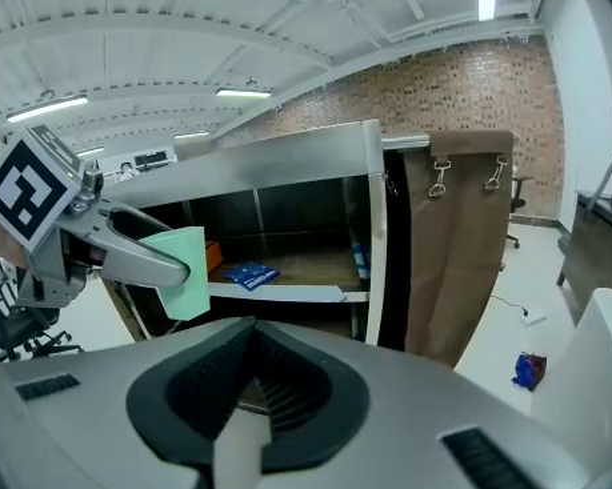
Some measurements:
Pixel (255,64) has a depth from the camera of 2.54 m.
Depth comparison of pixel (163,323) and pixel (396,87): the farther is pixel (396,87).
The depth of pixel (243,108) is 4.28 m.
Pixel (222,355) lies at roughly 0.08 m from the camera.
